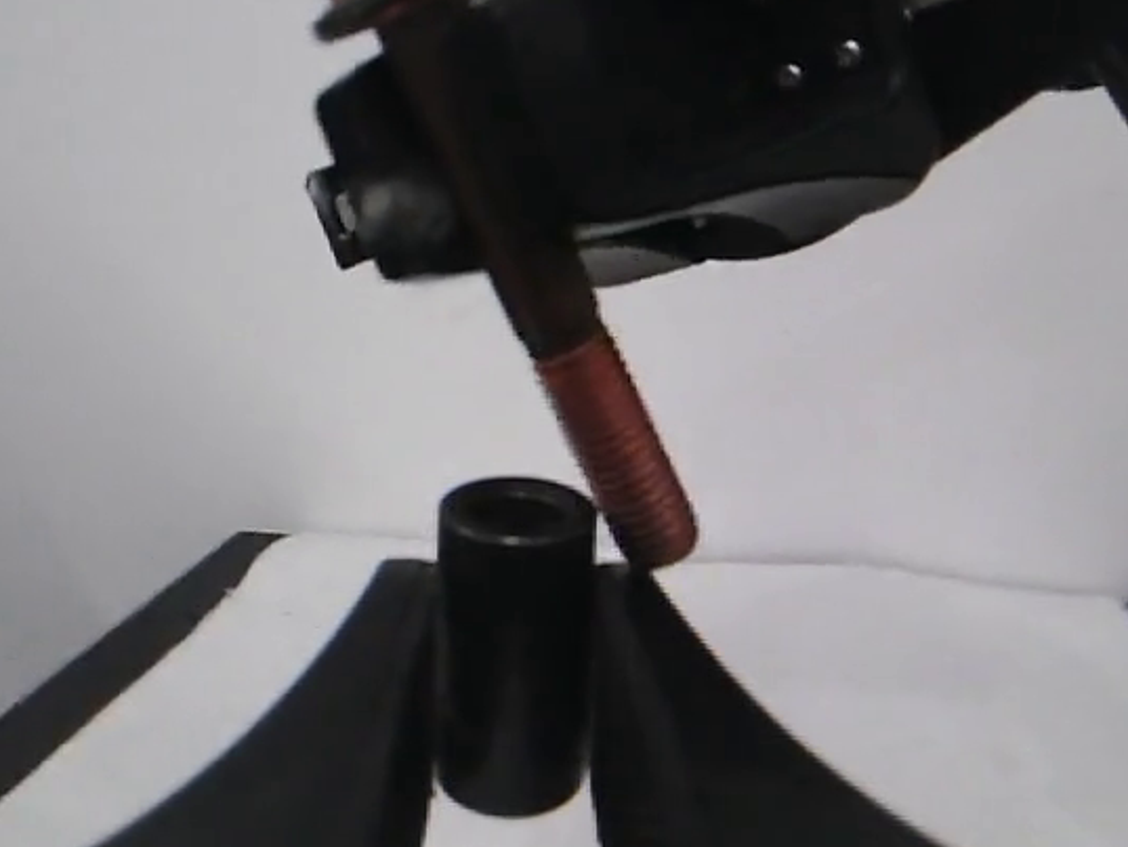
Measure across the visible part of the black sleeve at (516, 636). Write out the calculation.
Physical size ~ 3.6 cm
Endpoints: (516, 478), (516, 818)
Size in the image = 818 - 478 = 340 px
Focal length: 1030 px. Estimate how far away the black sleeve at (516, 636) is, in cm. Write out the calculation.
Distance from the camera = focal length * physical size / size in the image = 1030 * 3.6 / 340 = 10.9 cm
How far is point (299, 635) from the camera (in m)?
0.68
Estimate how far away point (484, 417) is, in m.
0.73
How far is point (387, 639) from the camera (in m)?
0.09
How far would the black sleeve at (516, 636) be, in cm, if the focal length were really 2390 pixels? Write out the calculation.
Distance from the camera = focal length * physical size / size in the image = 2390 * 3.6 / 340 = 25.3 cm
